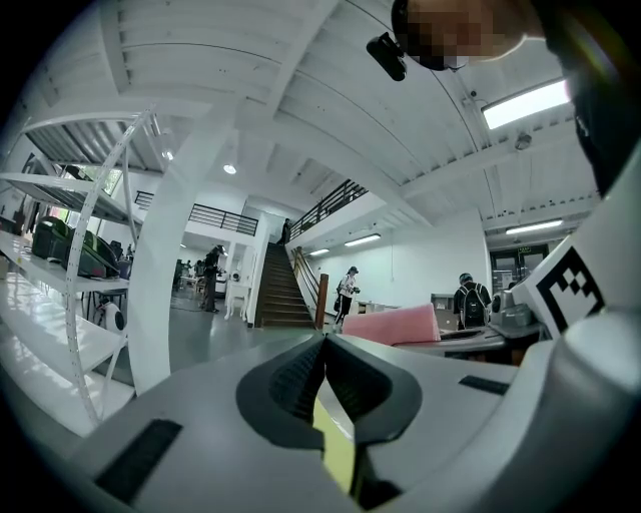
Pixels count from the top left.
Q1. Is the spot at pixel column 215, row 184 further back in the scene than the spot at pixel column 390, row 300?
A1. Yes

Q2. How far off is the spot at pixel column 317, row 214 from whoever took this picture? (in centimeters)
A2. 455 cm

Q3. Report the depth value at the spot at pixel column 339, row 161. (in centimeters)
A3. 153 cm

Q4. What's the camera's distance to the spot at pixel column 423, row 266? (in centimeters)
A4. 267 cm

